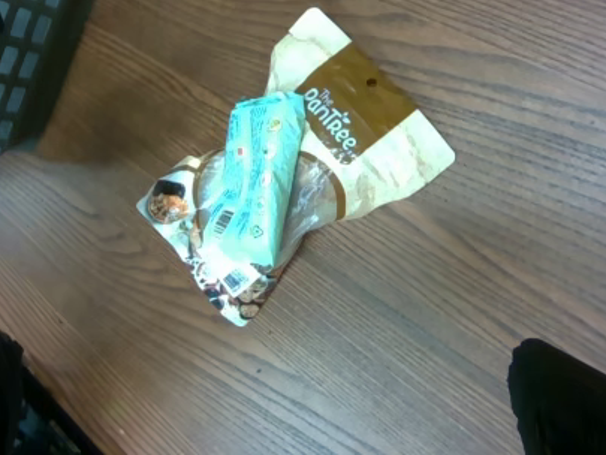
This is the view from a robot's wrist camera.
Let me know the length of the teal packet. approx. 12.4 centimetres
